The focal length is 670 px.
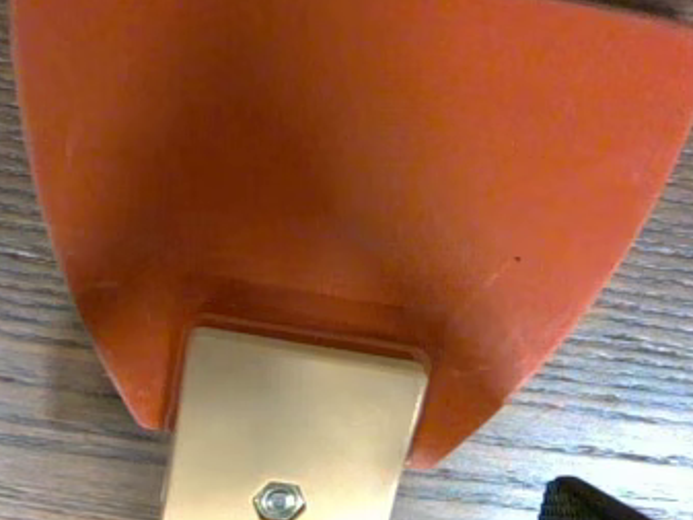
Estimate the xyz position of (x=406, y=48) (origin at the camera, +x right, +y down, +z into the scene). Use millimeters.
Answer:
(8, -29, 94)

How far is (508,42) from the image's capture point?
0.097 metres

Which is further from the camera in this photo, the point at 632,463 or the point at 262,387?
the point at 632,463

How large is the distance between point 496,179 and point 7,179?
0.073 m

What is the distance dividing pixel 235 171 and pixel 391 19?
30 millimetres

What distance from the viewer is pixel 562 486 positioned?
0.308ft

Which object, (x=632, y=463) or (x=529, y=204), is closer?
(x=529, y=204)

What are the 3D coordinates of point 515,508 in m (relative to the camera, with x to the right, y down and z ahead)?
(0.029, 0.044, 0.122)

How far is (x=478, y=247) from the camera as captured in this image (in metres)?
0.100

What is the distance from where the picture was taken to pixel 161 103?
90mm

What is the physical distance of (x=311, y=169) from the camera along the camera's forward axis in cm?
9.5

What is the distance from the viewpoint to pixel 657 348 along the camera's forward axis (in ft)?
0.388

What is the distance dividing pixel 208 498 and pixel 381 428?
0.027m

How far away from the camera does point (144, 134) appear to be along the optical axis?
9.0 cm

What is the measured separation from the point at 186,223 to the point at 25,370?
0.039 meters

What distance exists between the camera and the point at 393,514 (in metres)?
0.119

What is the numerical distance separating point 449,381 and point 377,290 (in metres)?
0.018

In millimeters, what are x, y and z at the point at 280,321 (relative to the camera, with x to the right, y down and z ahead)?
(-10, 9, 96)

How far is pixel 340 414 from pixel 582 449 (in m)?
0.051

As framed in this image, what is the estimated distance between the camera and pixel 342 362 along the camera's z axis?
9.2 cm
